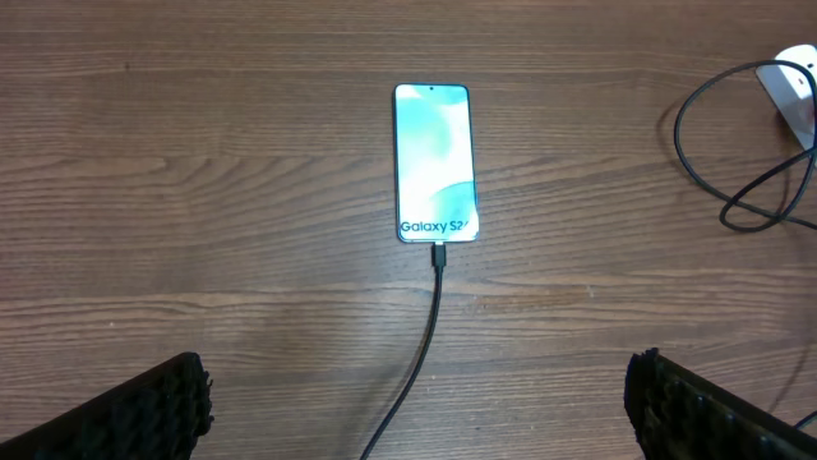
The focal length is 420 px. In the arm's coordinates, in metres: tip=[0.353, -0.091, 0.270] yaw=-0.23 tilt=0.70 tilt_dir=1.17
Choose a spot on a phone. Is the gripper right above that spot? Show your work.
Phone: pixel (438, 216)
Spot straight below the gripper: (363, 340)
Gap right in the image ≈ 0.064 m
Gap up in the image ≈ 0.111 m
Image right, in the arm's axes = (cos(yaw), sin(yaw)) = (cos(-0.23), sin(-0.23)) = (0.974, -0.228)
Image up, in the arm's axes = (-sin(yaw), cos(yaw)) = (0.228, 0.974)
Move = gap right × image right + gap up × image up = 0.064 × (0.974, -0.228) + 0.111 × (0.228, 0.974) = (0.088, 0.094) m
New position = tip + move = (0.353, -0.091) + (0.088, 0.094) = (0.441, 0.003) m
Length of the move = √(0.088² + 0.094²) = 0.129 m
Lined up (within 0.02 m)? 0.129 ≥ 0.02, so no
